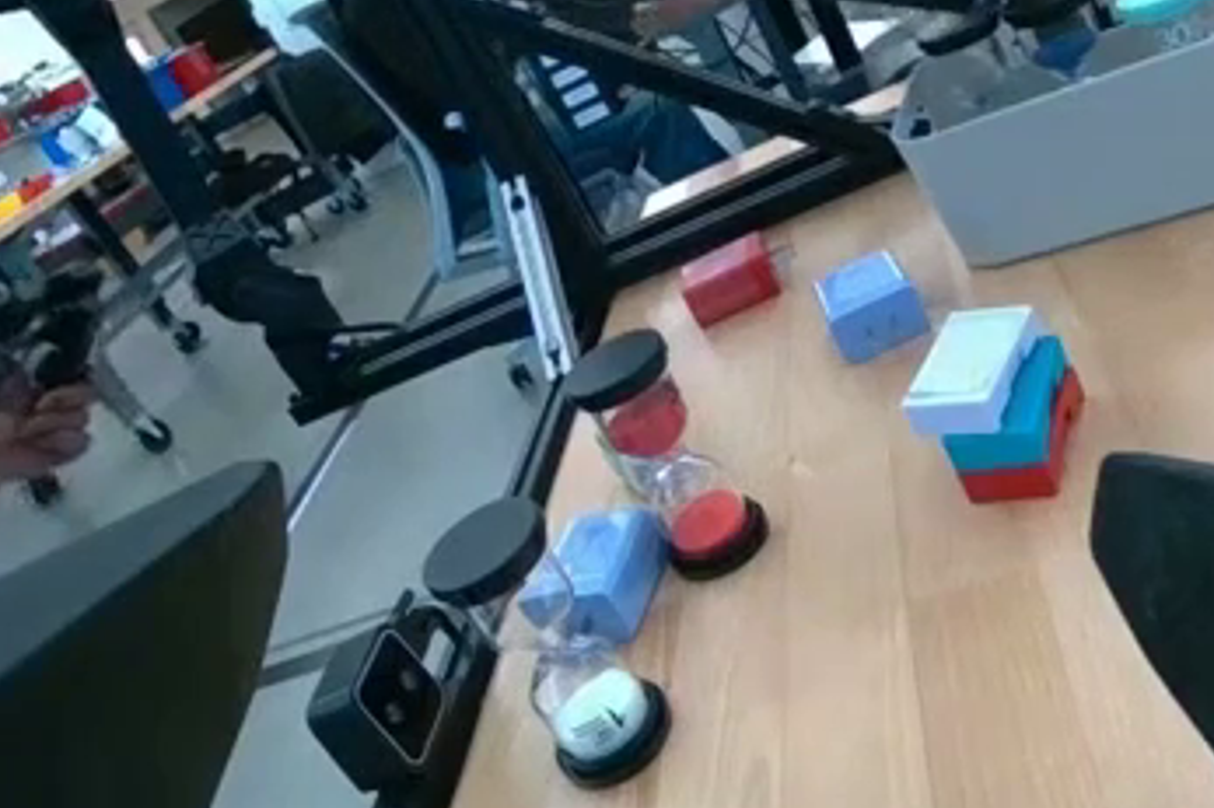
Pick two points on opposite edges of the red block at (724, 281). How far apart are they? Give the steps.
Actual span ≈ 5.7 cm
Opposite edges: (684, 300), (770, 261)
Span in the image = √((770 − 684)² + (300 − 261)²) = 94 px
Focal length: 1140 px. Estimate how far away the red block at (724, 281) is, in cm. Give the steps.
Distance = focal length × actual span / span in the image = 1140 × 5.7 / 94 = 69.1 cm
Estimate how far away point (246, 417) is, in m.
3.530
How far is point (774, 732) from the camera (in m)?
0.383
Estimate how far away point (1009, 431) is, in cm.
40.9
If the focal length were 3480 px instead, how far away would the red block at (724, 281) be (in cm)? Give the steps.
Distance = focal length × actual span / span in the image = 3480 × 5.7 / 94 = 211.0 cm
